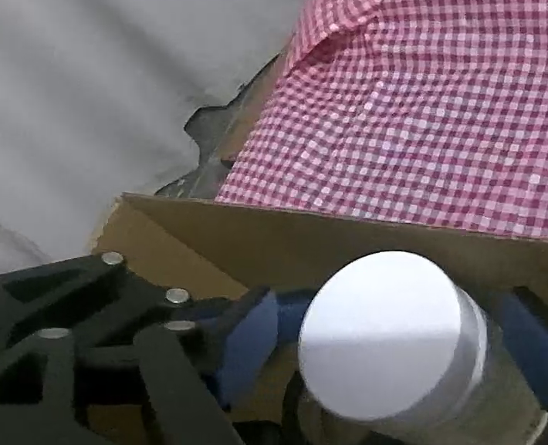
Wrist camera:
Input: nearer the camera? pixel (494,137) or pixel (21,74)
Output: Pixel (494,137) is closest.
Input: Please determine how far apart pixel (76,86) and pixel (494,137) are.
Output: 105.9 centimeters
Input: How far off is pixel (39,237) from pixel (430,193)?
Output: approx 101.7 centimeters
